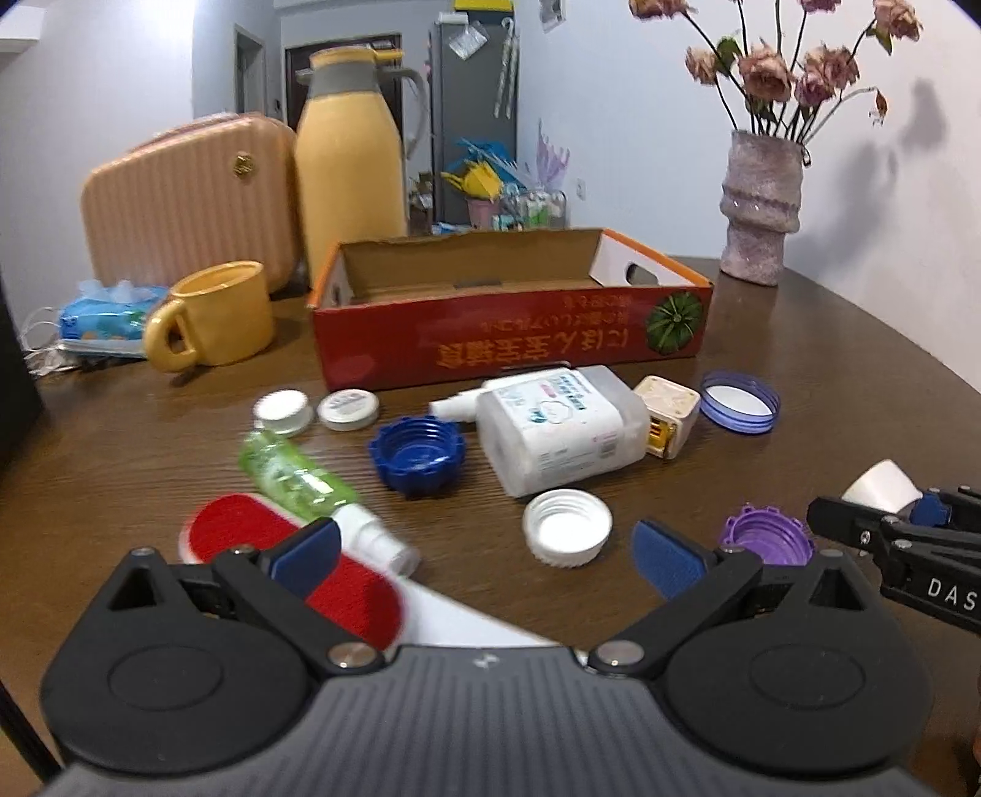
### To put the white cap at (567,524) on the opposite side of the yellow mug at (219,308) in the camera's view, should it be moved right or left?
(A) left
(B) right
A

### If a sonar at the camera pinged, whose echo would come back first, the yellow mug at (219,308) or the white cap at (567,524)?
(A) the white cap
(B) the yellow mug
A

### If someone subtracted the length of the white cap at (567,524) from the length of the yellow mug at (219,308) and got a positive number, did they make an error?
(A) no
(B) yes
A

### If the yellow mug at (219,308) gets towed away from the middle of the image, which side goes first, left or right?
(A) left
(B) right
A

